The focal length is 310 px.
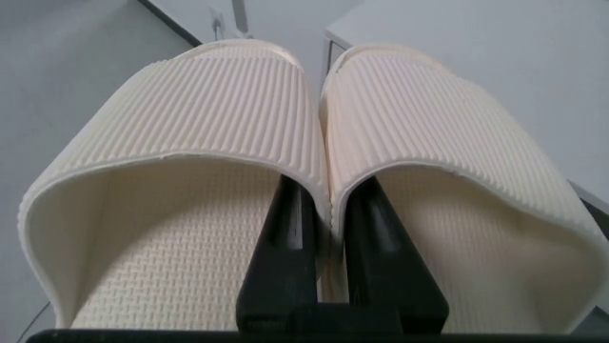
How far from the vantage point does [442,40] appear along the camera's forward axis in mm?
407

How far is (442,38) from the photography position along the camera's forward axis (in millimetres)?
409

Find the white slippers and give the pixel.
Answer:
[219, 105]

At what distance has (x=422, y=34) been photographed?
0.415m

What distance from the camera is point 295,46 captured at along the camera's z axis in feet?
2.300
